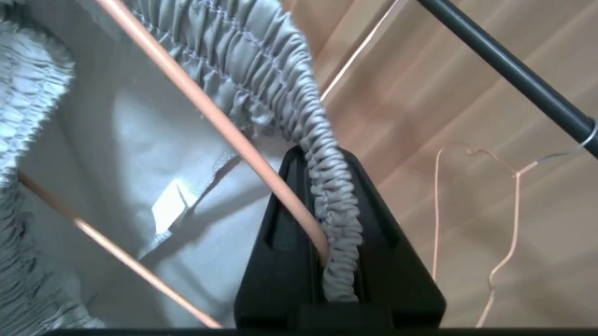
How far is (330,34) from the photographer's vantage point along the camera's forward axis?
2.321ft

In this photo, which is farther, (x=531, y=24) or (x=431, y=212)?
(x=431, y=212)

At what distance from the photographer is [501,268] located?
0.692 meters

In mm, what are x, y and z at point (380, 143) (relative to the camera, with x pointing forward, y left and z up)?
(756, -208, 64)

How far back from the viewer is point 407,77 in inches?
26.22

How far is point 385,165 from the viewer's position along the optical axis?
0.773m

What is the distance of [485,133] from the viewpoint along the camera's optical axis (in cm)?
61.6

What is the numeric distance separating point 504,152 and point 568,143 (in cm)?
9.9

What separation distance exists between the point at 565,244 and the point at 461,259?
20.7 cm

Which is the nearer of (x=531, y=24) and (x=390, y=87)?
(x=531, y=24)

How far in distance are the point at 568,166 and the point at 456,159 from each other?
188mm

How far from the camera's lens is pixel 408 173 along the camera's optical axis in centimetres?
74.3

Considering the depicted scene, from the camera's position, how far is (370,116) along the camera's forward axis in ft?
2.435

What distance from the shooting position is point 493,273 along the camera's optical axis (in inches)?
27.53

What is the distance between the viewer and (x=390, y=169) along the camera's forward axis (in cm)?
76.7

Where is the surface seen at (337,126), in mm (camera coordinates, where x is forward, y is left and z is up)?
(808, -109, 112)

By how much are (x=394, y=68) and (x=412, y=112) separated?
0.347ft

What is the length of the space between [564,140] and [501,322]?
0.480 m

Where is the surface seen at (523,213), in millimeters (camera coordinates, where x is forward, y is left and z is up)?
(624, -469, -92)

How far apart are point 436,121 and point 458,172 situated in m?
0.123
